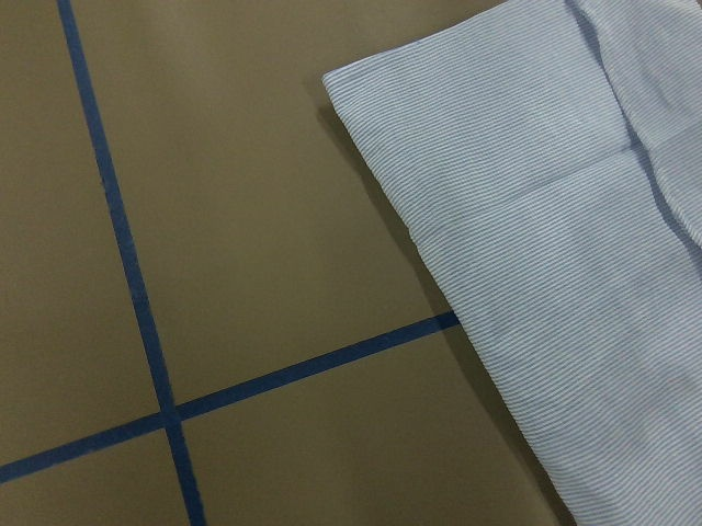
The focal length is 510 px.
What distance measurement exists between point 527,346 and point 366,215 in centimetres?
13.1

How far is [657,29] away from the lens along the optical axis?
379mm

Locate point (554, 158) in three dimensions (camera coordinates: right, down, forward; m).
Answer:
(0.140, -0.075, 0.353)

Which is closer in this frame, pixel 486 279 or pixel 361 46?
pixel 486 279

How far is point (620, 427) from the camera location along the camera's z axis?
298mm

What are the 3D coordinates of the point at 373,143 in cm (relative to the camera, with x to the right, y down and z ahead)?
(1.5, -8.5, 35.0)

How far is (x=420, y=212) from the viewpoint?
1.121 feet

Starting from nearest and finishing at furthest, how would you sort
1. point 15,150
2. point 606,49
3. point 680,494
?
1. point 680,494
2. point 15,150
3. point 606,49

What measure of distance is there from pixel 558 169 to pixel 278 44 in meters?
0.217

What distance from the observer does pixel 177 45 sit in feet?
1.193

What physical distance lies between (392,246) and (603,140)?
17.0 cm

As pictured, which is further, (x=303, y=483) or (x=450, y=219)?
(x=450, y=219)

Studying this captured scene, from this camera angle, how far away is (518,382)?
0.997 feet

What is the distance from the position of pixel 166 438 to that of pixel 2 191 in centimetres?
19.6

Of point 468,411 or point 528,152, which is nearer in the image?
point 468,411

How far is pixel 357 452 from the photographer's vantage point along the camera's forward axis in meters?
0.307

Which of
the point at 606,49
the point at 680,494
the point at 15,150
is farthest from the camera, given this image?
the point at 606,49

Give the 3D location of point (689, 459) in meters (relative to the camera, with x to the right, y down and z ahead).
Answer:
(0.197, 0.113, 0.296)

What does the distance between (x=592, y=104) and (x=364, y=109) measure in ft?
0.545

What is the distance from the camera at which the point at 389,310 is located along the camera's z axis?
32.7 centimetres

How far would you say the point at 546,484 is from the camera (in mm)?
306

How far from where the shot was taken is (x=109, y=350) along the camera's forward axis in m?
0.315

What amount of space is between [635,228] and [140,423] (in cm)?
33.7
